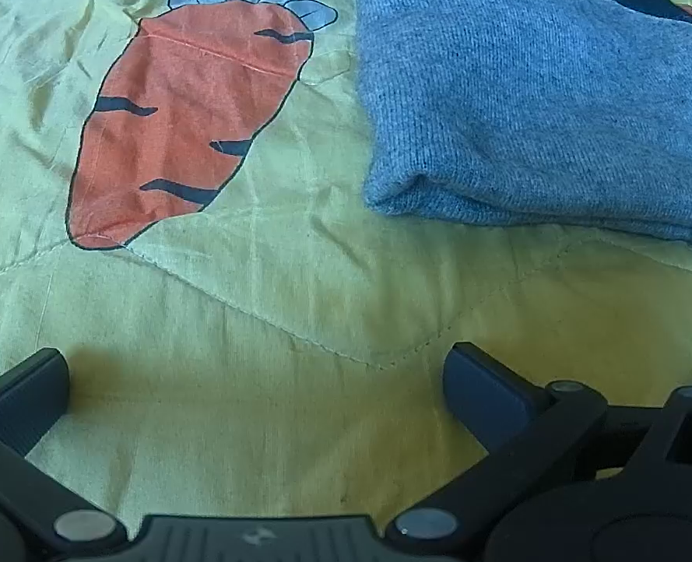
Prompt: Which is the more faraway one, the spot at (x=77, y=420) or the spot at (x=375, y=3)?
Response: spot at (x=375, y=3)

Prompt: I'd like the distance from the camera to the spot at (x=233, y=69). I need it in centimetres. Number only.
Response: 25.0

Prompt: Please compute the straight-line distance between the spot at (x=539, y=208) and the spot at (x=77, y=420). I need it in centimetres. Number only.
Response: 14.9

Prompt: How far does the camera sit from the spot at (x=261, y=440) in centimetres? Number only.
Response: 14.0

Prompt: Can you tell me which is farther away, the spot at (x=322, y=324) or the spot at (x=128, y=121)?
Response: spot at (x=128, y=121)

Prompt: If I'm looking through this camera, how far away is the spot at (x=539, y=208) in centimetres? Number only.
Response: 18.0

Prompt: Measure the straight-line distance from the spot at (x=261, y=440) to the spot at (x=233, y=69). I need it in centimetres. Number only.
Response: 17.7

